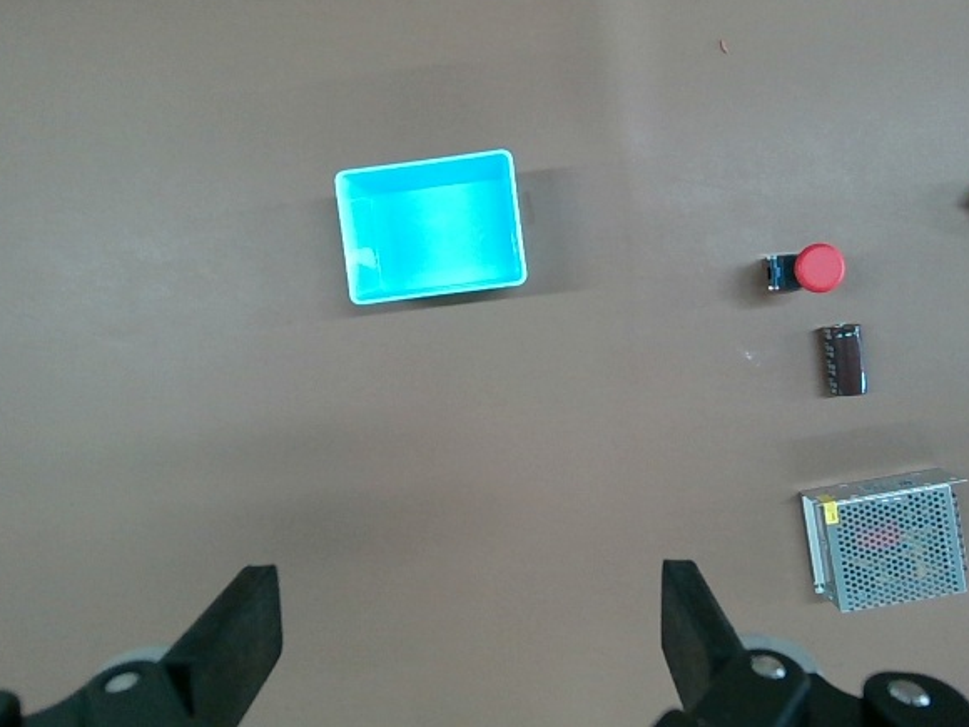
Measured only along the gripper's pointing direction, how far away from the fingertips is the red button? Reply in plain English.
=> It's 34.6 centimeters.
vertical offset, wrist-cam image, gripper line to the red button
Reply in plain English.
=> Offset is 8.7 centimeters up.
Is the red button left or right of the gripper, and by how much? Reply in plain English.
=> Close to 24.6 centimeters right.
